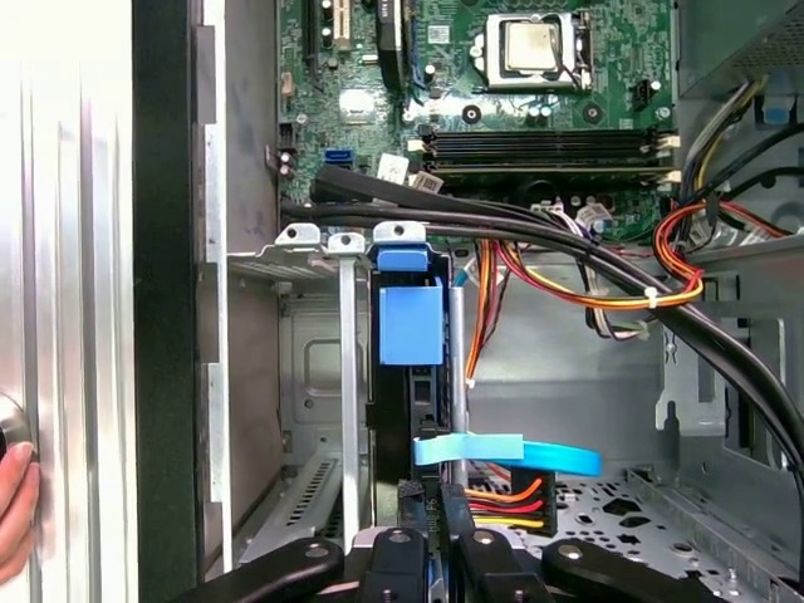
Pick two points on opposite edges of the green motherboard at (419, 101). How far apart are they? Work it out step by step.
Actual span ~ 24.3 cm
Endpoints: (280, 101), (672, 101)
Span in the image = 672 - 280 = 392 px
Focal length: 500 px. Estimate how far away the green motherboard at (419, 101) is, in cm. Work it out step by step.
Depth = focal length * actual span / span in the image = 500 * 24.3 / 392 = 31.0 cm
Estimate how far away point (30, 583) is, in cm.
32.7
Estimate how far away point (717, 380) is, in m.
0.259
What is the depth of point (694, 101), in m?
0.314
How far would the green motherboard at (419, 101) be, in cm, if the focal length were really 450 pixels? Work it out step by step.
Depth = focal length * actual span / span in the image = 450 * 24.3 / 392 = 27.9 cm
